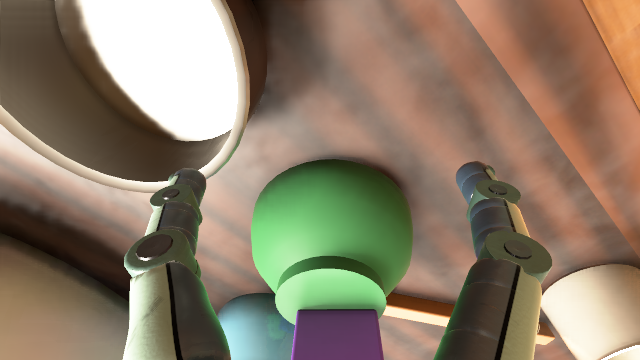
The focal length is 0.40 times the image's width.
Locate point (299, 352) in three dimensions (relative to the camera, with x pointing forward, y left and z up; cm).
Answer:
(13.0, 1.0, -8.3)

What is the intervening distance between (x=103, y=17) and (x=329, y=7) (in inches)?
4.24

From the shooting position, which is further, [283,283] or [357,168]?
[357,168]

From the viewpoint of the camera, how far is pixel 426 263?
0.717 feet

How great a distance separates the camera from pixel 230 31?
0.089 meters

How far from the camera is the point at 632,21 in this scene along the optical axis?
770 mm

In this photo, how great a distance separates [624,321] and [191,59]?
31.1cm

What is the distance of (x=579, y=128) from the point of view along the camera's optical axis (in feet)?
0.499

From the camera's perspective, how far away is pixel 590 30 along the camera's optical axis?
4.97 inches

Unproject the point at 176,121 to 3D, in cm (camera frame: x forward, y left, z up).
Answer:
(15.6, 8.3, 3.4)

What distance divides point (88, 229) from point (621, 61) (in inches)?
52.36

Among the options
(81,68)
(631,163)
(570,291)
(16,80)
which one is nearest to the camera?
(16,80)

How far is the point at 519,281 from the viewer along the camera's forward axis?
4.9 cm

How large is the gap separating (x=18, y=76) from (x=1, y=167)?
11.8cm

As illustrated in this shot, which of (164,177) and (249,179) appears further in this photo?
(249,179)

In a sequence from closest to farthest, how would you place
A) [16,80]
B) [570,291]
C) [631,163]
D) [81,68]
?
1. [16,80]
2. [81,68]
3. [631,163]
4. [570,291]

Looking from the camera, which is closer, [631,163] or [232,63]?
[232,63]

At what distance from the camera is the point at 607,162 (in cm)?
16.3

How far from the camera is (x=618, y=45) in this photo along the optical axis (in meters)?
0.804

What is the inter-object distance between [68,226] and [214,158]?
0.186 metres

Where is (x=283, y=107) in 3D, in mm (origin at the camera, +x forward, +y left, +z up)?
(153, 21, 41)

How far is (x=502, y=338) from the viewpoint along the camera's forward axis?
0.133 ft

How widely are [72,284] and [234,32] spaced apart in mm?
255
